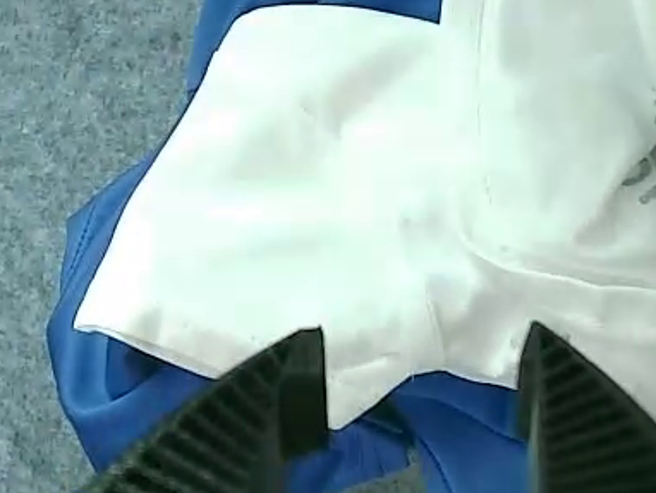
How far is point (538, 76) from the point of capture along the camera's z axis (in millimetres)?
221

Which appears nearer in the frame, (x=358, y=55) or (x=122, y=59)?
(x=358, y=55)

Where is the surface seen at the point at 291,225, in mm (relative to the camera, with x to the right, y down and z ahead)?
(-12, -7, 248)

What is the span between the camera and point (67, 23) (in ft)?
1.088

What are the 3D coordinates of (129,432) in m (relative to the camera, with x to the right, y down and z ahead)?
(-0.064, 0.060, 0.257)

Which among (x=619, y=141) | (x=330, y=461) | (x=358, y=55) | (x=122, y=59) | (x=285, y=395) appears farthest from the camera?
(x=122, y=59)

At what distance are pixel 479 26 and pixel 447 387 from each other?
4.66 inches

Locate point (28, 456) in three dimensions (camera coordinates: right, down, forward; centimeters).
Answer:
(-12.9, 9.0, 34.8)

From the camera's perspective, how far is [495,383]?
0.254 m

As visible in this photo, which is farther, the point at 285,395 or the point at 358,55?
the point at 358,55

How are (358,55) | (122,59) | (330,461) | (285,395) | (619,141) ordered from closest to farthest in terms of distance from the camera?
(285,395)
(619,141)
(358,55)
(330,461)
(122,59)

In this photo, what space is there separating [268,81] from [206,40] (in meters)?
0.056

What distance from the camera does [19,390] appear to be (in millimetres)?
347

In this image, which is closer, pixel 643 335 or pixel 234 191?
pixel 643 335

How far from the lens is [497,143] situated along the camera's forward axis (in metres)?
0.224

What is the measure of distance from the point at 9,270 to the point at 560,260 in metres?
0.242

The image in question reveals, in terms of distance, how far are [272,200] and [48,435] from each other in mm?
168

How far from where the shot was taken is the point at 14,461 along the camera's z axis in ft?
1.149

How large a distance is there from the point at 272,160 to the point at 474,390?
10.3 cm

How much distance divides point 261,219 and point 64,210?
12.7cm

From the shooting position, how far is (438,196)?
0.770 ft

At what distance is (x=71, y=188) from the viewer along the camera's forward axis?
0.336 meters

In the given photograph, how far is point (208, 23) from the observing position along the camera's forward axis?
294mm
